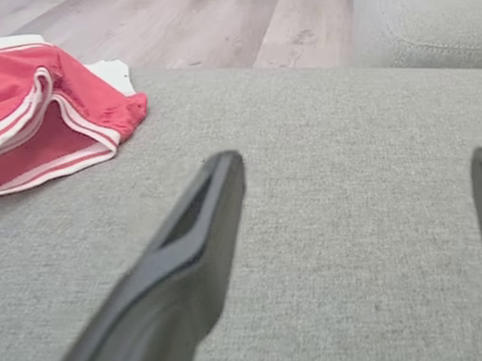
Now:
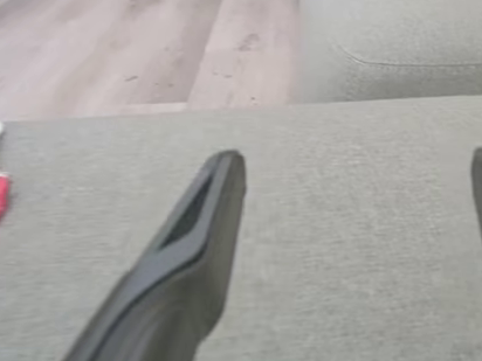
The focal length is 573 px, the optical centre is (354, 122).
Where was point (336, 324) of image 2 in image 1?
[388, 187]
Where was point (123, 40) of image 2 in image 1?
[187, 29]
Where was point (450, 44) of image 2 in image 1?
out of view
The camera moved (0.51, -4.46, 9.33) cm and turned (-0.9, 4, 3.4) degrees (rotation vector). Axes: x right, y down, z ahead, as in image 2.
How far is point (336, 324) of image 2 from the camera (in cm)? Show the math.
In image 1: (388, 187)
Lens distortion: small
Without the rotation = (388, 187) rotated by (0.9, -4, -3.4) degrees = (351, 177)
Disparity in y = 177 - 324 = -147 px
Pixels from centre = 177 - 122 = 55 px
Depth = (focal length · move down - pixels from centre · move ahead) / disparity = (573 · (-4.46) - 55 · 9.33) / (-147) = (-2555.58 - 513.15) / (-147) = -3068.73 / (-147) = 20.9 cm
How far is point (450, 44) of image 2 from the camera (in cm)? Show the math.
In image 1: out of view, so can't triangulate
Estimated depth ≈ 58.9 cm
